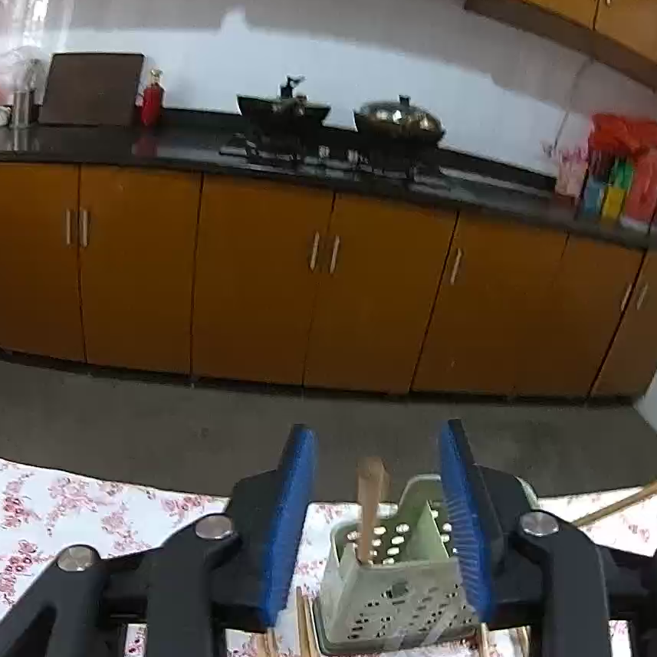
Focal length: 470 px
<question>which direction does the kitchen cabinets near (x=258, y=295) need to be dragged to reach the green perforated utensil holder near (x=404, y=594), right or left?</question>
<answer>right</answer>
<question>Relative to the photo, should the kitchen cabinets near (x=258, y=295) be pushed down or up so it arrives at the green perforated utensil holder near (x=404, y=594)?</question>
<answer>down</answer>
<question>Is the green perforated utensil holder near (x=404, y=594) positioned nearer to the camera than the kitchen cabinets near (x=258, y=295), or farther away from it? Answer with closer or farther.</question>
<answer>closer</answer>
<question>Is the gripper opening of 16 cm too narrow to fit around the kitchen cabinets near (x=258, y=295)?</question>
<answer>yes</answer>
